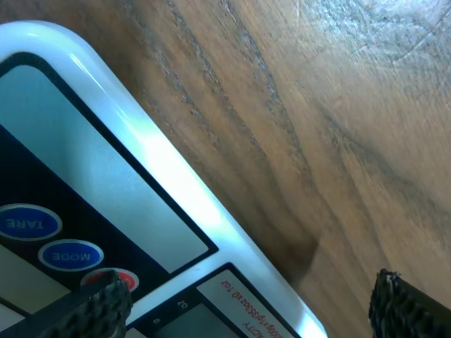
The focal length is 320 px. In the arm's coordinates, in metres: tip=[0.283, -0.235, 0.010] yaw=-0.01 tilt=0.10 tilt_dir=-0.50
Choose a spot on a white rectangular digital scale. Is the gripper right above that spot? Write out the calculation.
White rectangular digital scale: at (72, 198)
Where the gripper would land: (246, 273)
Offset right in the picture: about -0.043 m
Offset up in the picture: about 0.033 m
Picture right, in the arm's axes = (cos(yaw), sin(yaw)) = (cos(-0.01), sin(-0.01)) = (1.000, -0.010)
Picture up, in the arm's axes = (-sin(yaw), cos(yaw)) = (0.010, 1.000)
Move = offset right * picture right + offset up * picture up = -0.043 * (1.000, -0.010) + 0.033 * (0.010, 1.000) = (-0.043, 0.033) m
Target = tip + move = (0.283, -0.235) + (-0.043, 0.033) = (0.240, -0.202) m
Distance to move = sqrt((-0.043)^2 + 0.033^2) = 0.054 m
Lined up (within 0.02 m)? 0.054 >= 0.02, so no
